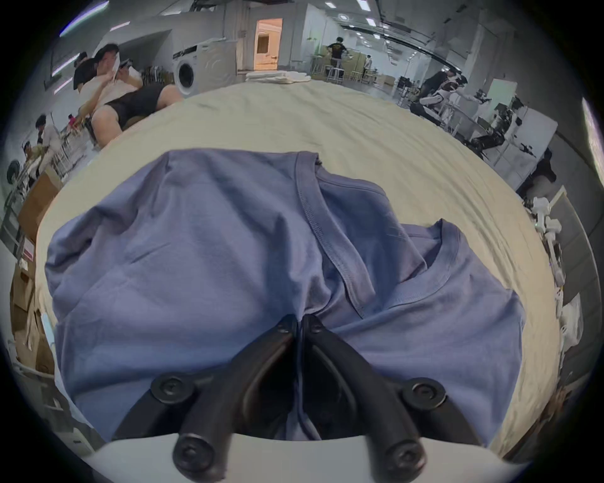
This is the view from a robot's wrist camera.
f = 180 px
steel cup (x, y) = No steel cup in this image.
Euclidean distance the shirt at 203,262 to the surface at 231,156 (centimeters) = 13
